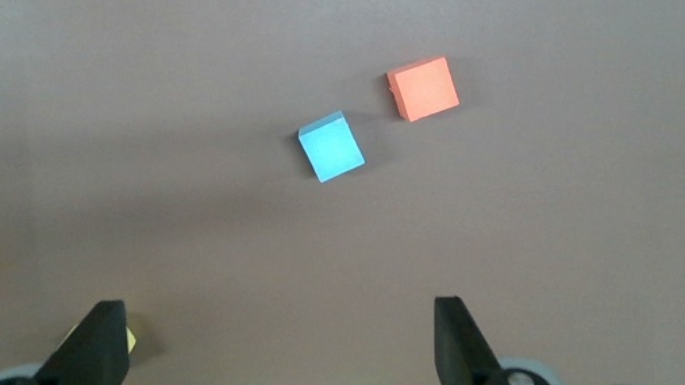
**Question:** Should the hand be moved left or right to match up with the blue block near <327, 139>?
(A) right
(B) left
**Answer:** (A) right

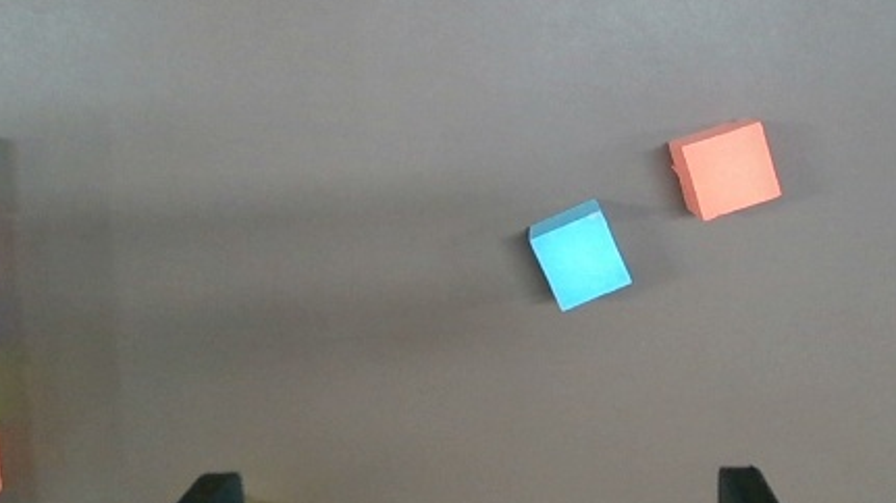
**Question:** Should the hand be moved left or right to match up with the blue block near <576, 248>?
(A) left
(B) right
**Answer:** (B) right

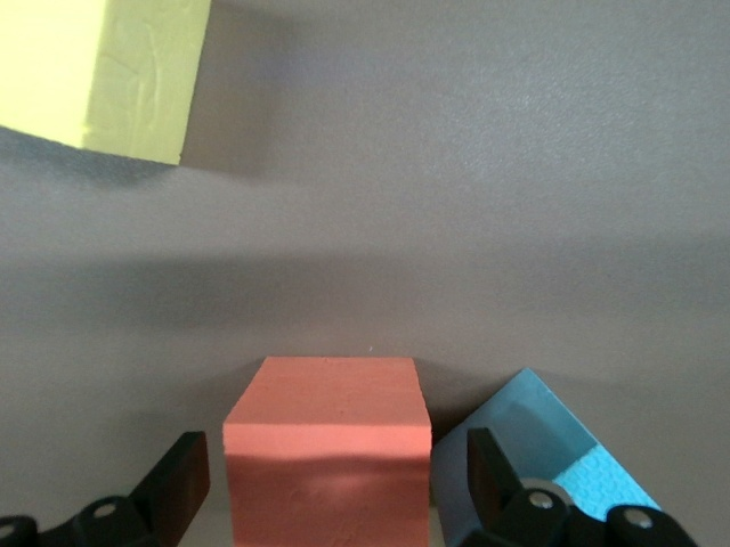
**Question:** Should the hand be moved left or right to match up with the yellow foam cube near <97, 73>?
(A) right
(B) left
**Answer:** (B) left

